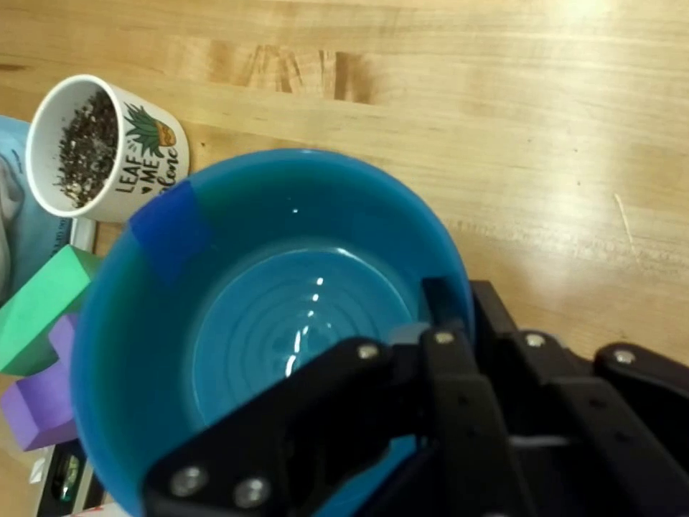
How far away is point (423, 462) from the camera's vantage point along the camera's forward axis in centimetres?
8.8

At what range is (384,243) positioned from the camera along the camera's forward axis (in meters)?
0.187

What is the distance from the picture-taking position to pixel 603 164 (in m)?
0.229

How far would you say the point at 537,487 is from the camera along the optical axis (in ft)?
0.267

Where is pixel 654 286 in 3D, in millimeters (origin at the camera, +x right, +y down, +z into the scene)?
(131, 12, 217)

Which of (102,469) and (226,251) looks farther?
(226,251)

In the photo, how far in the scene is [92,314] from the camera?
16.7cm

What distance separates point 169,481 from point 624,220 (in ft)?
0.694

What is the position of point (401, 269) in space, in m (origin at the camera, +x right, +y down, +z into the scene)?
(0.021, 0.004, 0.190)

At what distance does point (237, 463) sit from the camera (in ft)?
0.281

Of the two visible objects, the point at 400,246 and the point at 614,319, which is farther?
the point at 614,319

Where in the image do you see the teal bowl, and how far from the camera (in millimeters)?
[265,329], 200 millimeters

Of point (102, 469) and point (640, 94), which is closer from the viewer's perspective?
point (102, 469)

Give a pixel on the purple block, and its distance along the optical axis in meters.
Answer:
(43, 401), 0.316 meters

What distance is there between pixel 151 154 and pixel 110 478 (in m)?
0.204

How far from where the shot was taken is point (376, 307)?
0.194 metres

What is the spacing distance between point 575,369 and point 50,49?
1.486 feet

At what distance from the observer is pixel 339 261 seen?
0.655 ft

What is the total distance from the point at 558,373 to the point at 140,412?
5.20 inches
